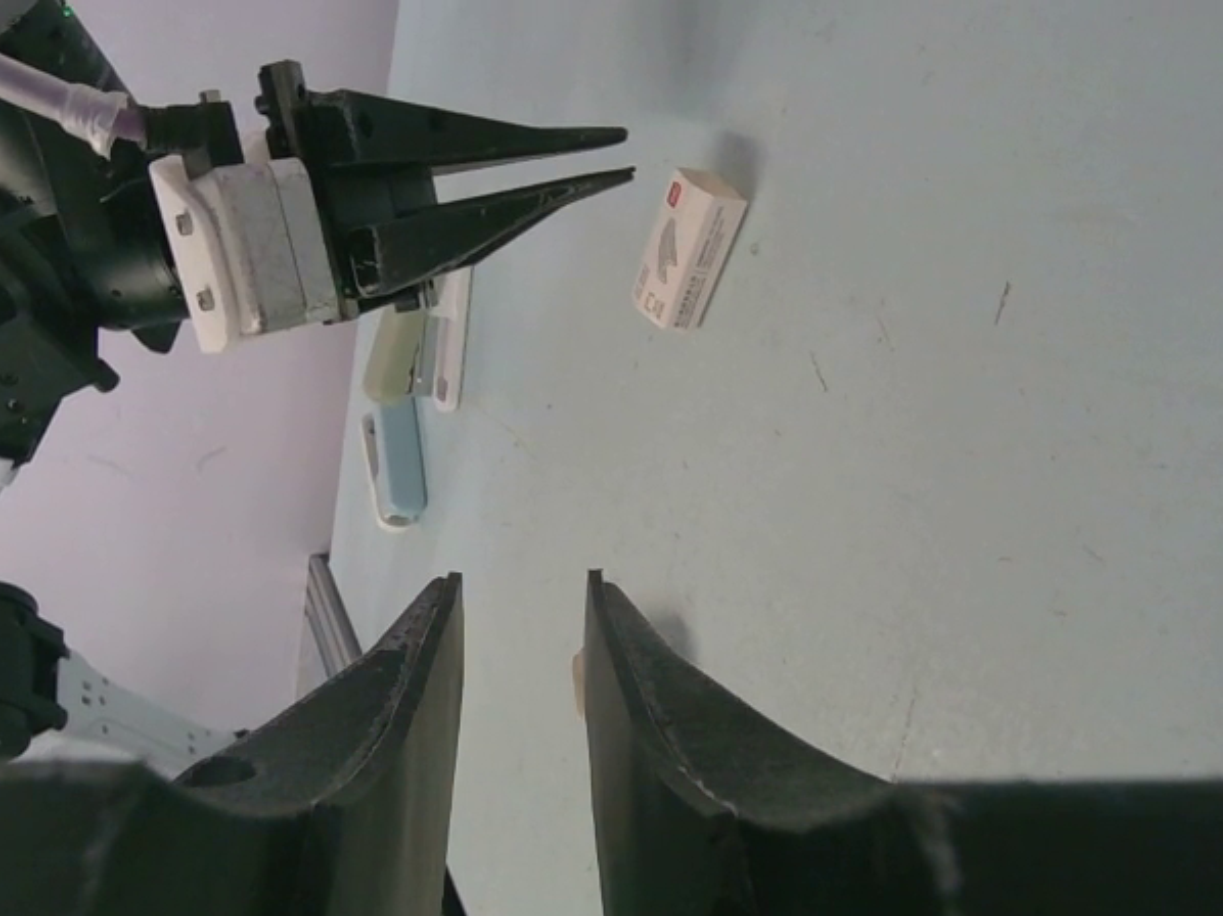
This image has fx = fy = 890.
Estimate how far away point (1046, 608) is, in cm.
21.8
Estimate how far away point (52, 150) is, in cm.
27.9
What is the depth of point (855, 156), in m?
0.274
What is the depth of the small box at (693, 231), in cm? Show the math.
Actual size ≈ 5.6 cm
Edges: (658, 323), (715, 176)
Apparent size = sqrt((715 - 658)^2 + (323 - 176)^2) = 158 px
Distance from the camera = focal length * actual size / apparent size = 890 * 5.6 / 158 = 31.5 cm
